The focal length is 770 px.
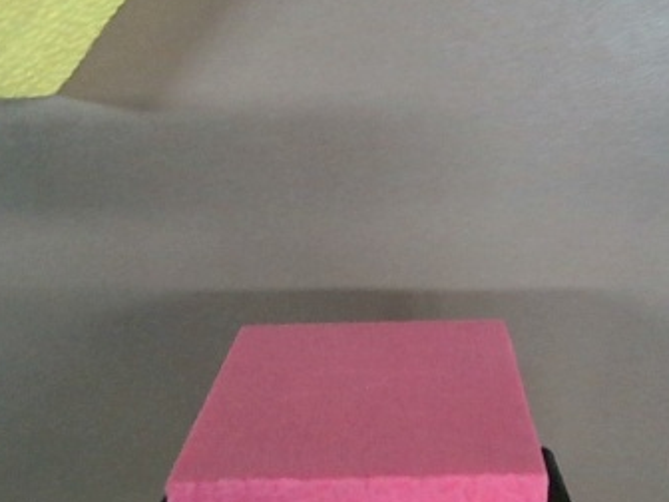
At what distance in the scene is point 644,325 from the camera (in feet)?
0.694

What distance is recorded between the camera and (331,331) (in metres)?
0.182

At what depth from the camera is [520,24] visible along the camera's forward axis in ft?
0.652

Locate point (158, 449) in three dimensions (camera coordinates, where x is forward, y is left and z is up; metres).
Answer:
(0.240, 0.051, -0.058)

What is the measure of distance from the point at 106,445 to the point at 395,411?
132 mm

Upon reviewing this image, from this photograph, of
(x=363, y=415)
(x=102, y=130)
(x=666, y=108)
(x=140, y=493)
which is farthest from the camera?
(x=140, y=493)

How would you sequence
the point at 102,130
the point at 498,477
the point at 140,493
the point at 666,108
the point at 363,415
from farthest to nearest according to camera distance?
the point at 140,493, the point at 102,130, the point at 666,108, the point at 363,415, the point at 498,477

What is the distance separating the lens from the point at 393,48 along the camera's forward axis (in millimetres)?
205

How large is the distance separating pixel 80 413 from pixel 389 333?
0.111m

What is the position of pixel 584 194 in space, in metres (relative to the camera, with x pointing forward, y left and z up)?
(0.206, -0.069, 0.016)

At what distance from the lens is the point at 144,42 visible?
0.214 m

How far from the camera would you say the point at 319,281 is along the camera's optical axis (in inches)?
8.72

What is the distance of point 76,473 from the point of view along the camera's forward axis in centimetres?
24.5

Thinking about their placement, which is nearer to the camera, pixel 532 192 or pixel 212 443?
pixel 212 443

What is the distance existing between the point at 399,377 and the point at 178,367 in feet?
0.324

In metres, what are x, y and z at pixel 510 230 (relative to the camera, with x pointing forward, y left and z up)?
(0.211, -0.049, 0.006)

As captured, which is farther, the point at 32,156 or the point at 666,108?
the point at 32,156

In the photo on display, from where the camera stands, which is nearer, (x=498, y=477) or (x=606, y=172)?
(x=498, y=477)

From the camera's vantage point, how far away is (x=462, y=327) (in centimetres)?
18.0

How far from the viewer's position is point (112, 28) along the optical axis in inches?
8.44

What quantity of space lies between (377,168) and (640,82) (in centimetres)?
7.5

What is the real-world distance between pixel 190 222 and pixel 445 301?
75 mm

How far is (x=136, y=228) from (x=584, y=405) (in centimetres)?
13.8
